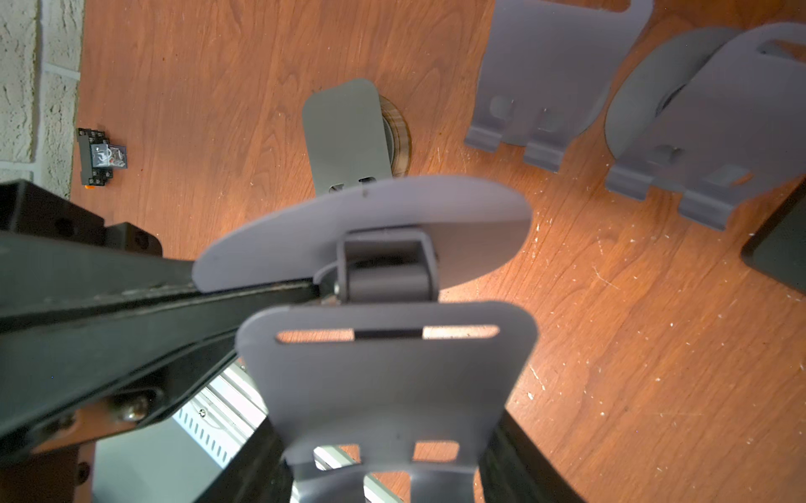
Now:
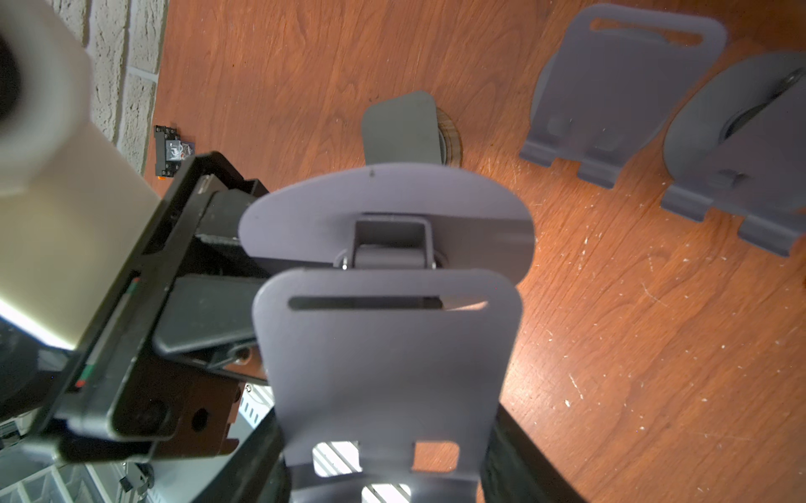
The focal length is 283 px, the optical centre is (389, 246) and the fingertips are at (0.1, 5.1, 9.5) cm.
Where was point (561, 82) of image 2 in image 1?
[498, 59]
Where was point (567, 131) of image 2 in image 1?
[510, 114]
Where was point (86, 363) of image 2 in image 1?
out of view
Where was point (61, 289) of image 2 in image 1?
out of view
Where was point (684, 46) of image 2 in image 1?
[612, 13]
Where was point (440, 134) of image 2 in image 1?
[386, 124]
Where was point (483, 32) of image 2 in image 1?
[424, 15]
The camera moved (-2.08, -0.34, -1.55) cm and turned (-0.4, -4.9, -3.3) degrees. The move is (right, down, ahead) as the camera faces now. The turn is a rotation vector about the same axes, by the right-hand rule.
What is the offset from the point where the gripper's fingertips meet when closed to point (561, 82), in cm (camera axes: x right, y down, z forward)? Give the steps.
Same point in image 1: (498, 59)
Lens distortion: small
With the camera's turn undone = (498, 59) rotated by (0.4, 4.9, 3.3) degrees = (539, 56)
Parallax in y = 56 - 82 = -26 px
Pixels from centre = 56 - 246 = -190 px
Depth = (focal length * move down - pixels from centre * move ahead) / parallax = (283 * (-0.34) - (-190) * (-1.55)) / (-26) = (-96.22 - 294.5) / (-26) = -390.72 / (-26) = 15.0 cm
Right of the camera ≈ 9.2 cm
Down from the camera ≈ -8.1 cm
Offset = (right, down, depth) - fingertips = (9.2, -8.1, 15.0) - (0.1, 5.1, 9.5) = (9.1, -13.2, 5.5) cm
Is that point where the fingertips would close? no
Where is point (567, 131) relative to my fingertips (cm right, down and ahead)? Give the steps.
Same point in image 1: (510, 114)
Lens distortion: small
With the camera's turn undone = (510, 114) rotated by (0.4, 4.9, 3.3) degrees = (548, 114)
Parallax in x = 548 - 567 = -19 px
Pixels from centre = 548 - 389 = 159 px
Depth = (focal length * move right - pixels from centre * move ahead) / parallax = (283 * (-2.08) - 159 * (-1.55)) / (-19) = (-588.64 - (-246.45)) / (-19) = -342.19 / (-19) = 18.0 cm
Right of the camera ≈ 11.4 cm
Down from the camera ≈ -6.9 cm
Offset = (right, down, depth) - fingertips = (11.4, -6.9, 18.0) - (0.1, 5.1, 9.5) = (11.3, -12.0, 8.5) cm
Is that point where the fingertips would close? no
